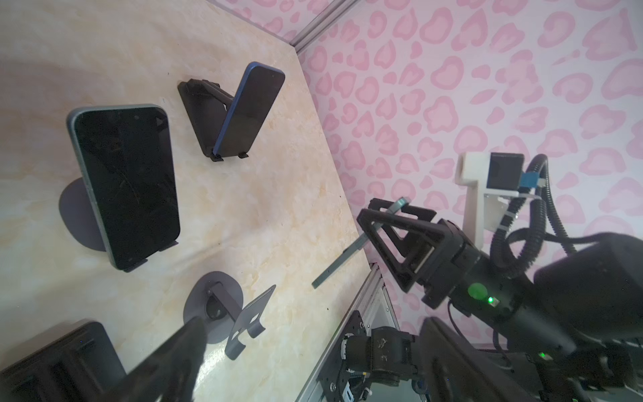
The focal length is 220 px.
Question: Write the position of the phone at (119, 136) relative to the camera as x, y, z, in centimeters, using the axes x right, y down, z forward.
Answer: -15.7, -4.9, 18.2

